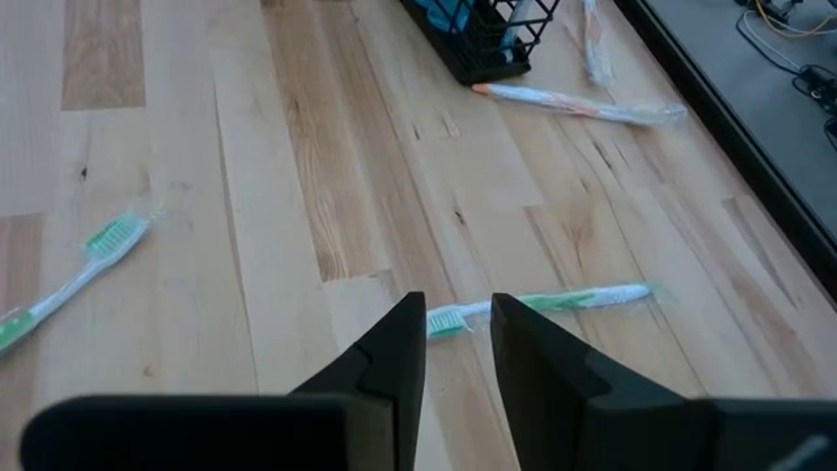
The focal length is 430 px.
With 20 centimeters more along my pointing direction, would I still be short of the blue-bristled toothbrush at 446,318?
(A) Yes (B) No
B
